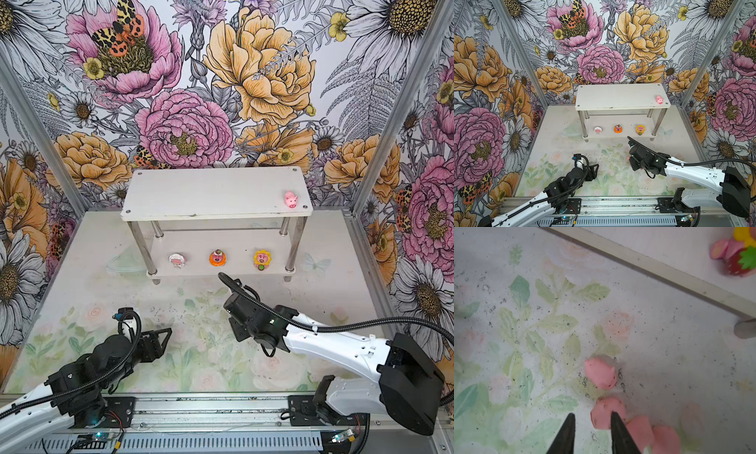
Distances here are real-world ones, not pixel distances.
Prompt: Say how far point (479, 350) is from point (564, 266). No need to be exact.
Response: ~7 inches

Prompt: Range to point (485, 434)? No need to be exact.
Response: ~6 inches

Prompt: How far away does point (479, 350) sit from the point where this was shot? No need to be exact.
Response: ~7 inches

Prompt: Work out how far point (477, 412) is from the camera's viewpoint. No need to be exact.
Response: ~6 inches

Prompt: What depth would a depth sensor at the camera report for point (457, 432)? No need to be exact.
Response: ~6 inches

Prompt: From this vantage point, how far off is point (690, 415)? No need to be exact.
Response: ~7 inches

